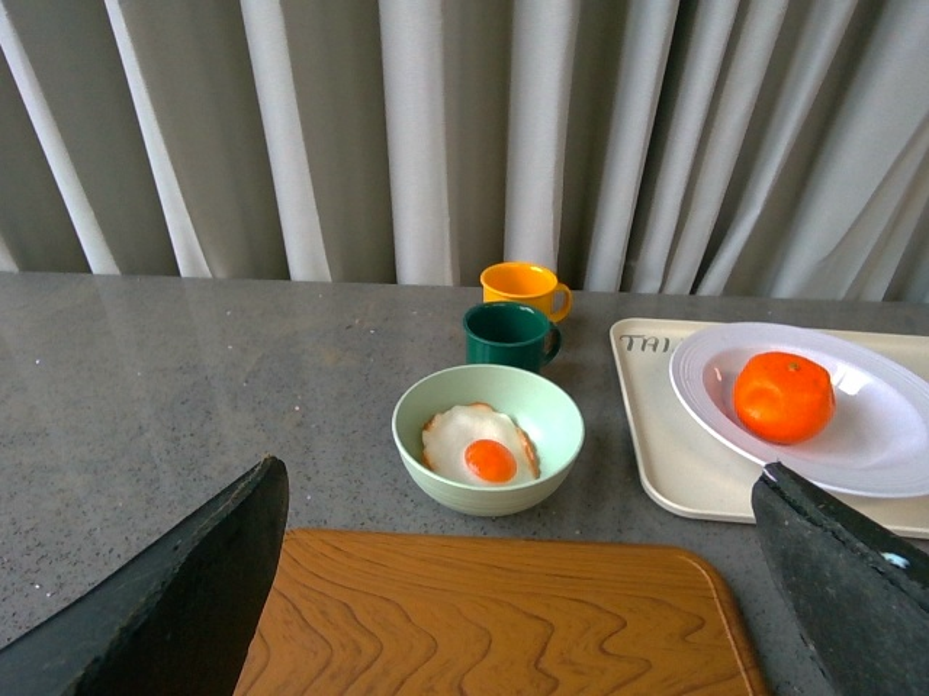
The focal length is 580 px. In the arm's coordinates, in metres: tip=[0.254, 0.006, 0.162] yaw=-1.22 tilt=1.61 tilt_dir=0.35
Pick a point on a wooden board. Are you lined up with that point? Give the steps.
Wooden board: pixel (495, 616)
Going straight down, the gripper lands: below the picture
Gap right in the picture ≈ 0.016 m
Gap up in the picture ≈ 0.131 m
Picture right, in the arm's axes = (cos(yaw), sin(yaw)) = (cos(-1.22), sin(-1.22)) = (0.344, -0.939)
Picture up, in the arm's axes = (-sin(yaw), cos(yaw)) = (0.939, 0.344)
Move = gap right × picture right + gap up × picture up = 0.016 × (0.344, -0.939) + 0.131 × (0.939, 0.344) = (0.129, 0.030) m
Goal = tip + move = (0.254, 0.006) + (0.129, 0.030) = (0.383, 0.036) m
Distance to move = √(0.129² + 0.030²) = 0.132 m
Lined up (within 0.02 m)? 0.132 ≥ 0.02, so no
